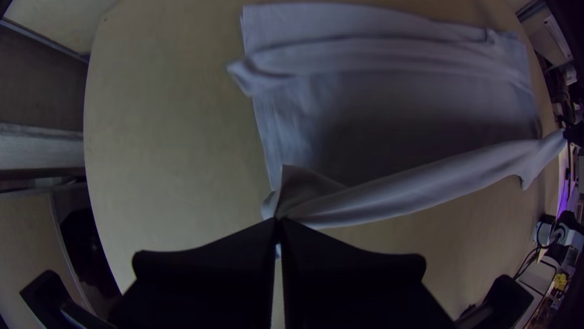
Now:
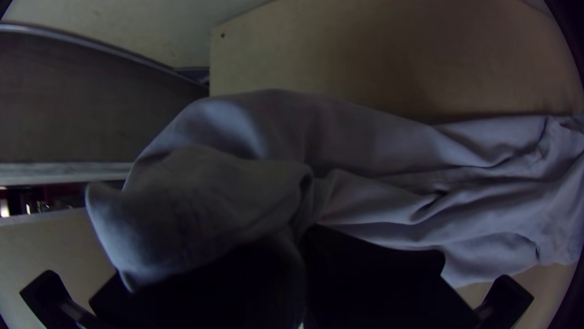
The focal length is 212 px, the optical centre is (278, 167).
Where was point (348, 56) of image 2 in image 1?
[166, 12]
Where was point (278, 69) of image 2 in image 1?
[128, 32]
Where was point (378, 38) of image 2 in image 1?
out of view
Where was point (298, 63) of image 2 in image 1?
[138, 25]
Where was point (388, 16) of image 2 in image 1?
out of view
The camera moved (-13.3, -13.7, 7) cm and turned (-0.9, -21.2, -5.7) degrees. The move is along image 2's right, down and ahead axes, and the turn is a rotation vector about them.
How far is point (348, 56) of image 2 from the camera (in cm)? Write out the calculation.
Match in image 1: (166, 12)
Lens distortion: too large to triangulate
Estimated depth: about 19.4 cm
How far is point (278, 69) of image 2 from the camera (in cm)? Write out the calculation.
Match in image 1: (128, 32)
Lens distortion: too large to triangulate
Estimated depth: about 23.0 cm
